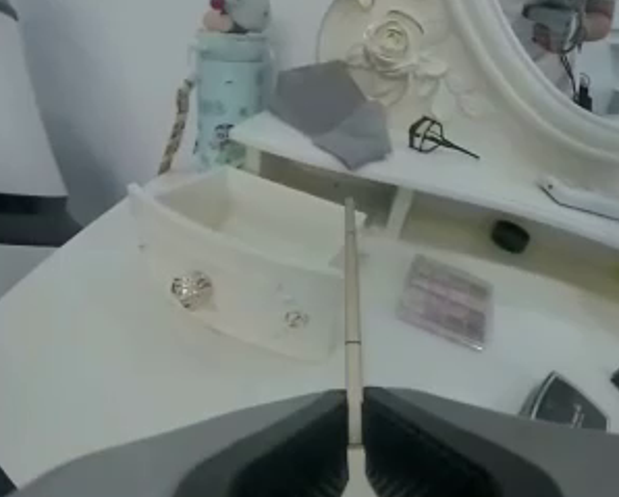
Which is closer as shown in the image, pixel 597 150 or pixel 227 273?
pixel 227 273

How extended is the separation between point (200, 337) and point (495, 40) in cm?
39.0

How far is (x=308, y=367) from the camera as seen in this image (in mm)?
209

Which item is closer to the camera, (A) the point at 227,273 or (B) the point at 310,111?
(A) the point at 227,273

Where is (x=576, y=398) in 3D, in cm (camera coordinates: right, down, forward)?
(19.6, 11.5, 17.4)

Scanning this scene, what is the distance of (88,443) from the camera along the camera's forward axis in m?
0.150

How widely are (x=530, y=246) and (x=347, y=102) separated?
307 millimetres

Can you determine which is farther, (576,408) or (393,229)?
(393,229)

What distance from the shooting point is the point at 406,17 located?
0.900 ft

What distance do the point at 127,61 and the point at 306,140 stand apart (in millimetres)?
378

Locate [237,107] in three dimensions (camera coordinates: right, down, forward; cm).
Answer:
(-8.2, -15.7, 33.2)

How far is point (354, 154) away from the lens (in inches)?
10.15

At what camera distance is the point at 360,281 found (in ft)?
0.917

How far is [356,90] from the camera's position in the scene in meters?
0.299

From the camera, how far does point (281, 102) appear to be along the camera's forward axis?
32.3 cm

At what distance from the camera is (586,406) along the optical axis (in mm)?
168

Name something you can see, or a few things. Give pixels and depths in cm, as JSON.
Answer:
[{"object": "drawer", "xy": [219, 260], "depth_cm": 18.9}]

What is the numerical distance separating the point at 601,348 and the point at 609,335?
33mm
